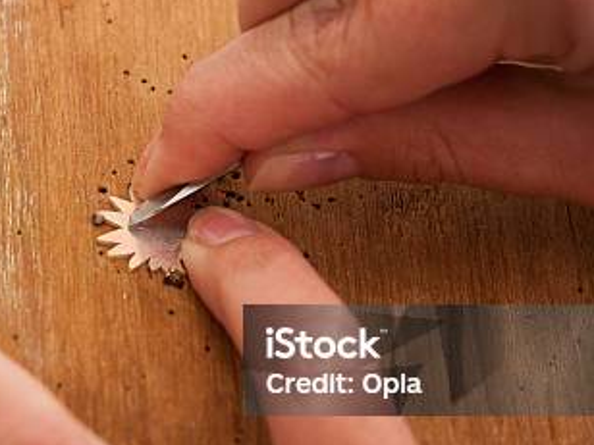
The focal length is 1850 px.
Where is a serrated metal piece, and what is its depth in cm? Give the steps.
Position in the image: (145, 237)
Opposite edges: (97, 214), (180, 251)
Span in the image = √((180 - 97)² + (251 - 214)²) = 91 px
Actual span ≈ 1.9 cm
Distance from the camera = focal length · actual span / span in the image = 1850 · 1.9 / 91 = 38.6 cm
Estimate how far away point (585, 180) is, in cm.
38.0
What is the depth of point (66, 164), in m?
0.394
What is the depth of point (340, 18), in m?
0.355
